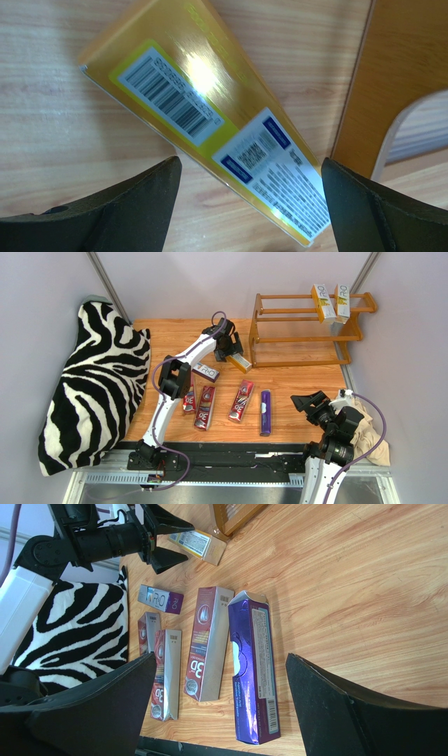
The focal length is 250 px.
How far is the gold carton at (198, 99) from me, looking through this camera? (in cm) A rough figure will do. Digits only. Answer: 10
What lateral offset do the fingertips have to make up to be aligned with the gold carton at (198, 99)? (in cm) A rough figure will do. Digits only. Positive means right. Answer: -2
